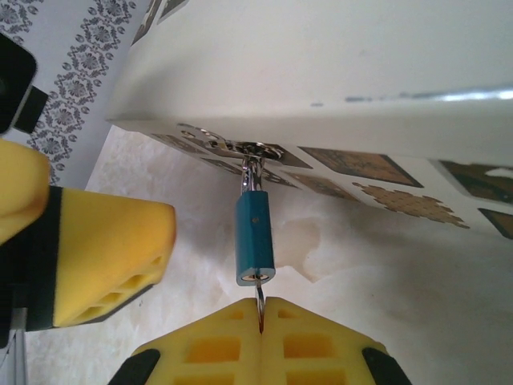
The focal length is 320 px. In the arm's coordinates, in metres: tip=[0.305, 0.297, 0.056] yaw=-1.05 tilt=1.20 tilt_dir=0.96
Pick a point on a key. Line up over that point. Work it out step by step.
Key: pixel (259, 295)
Spot straight below the gripper: (344, 330)
Gap right in the image ≈ 0.006 m, after correcting for the viewing angle (in raw pixels, the point is left of the landing spot)
Gap up in the image ≈ 0.004 m
Image right, in the arm's axes = (cos(yaw), sin(yaw)) = (cos(-1.05), sin(-1.05)) = (0.498, -0.867)
Image up, in the arm's axes = (-sin(yaw), cos(yaw)) = (0.867, 0.498)
Move = gap right × image right + gap up × image up = 0.006 × (0.498, -0.867) + 0.004 × (0.867, 0.498) = (0.006, -0.003) m
Target = tip + move = (0.305, 0.297) + (0.006, -0.003) = (0.311, 0.294) m
Distance to move = √(0.006² + (-0.003)²) = 0.007 m
Already lined up (within 0.02 m)? 0.007 < 0.02, so yes
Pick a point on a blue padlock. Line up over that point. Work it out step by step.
Blue padlock: pixel (255, 239)
Spot straight below the gripper: (344, 330)
Gap right in the image ≈ 0.011 m, after correcting for the viewing angle (in raw pixels, the point is left of the landing spot)
Gap up in the image ≈ 0.018 m
Image right, in the arm's axes = (cos(yaw), sin(yaw)) = (cos(-1.05), sin(-1.05)) = (0.498, -0.867)
Image up, in the arm's axes = (-sin(yaw), cos(yaw)) = (0.867, 0.498)
Move = gap right × image right + gap up × image up = 0.011 × (0.498, -0.867) + 0.018 × (0.867, 0.498) = (0.021, -0.001) m
Target = tip + move = (0.305, 0.297) + (0.021, -0.001) = (0.326, 0.296) m
Distance to move = √(0.021² + (-0.001)²) = 0.021 m
Already lined up (within 0.02 m)? 0.021 ≥ 0.02, so no
